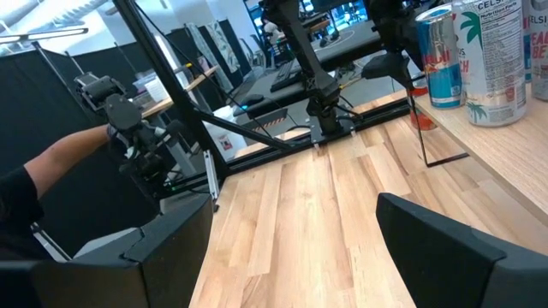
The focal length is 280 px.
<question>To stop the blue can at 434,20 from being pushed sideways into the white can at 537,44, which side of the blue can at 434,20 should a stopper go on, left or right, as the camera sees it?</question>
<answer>Right.</answer>
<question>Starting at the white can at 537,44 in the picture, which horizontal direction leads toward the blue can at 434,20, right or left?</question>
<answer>Left.</answer>
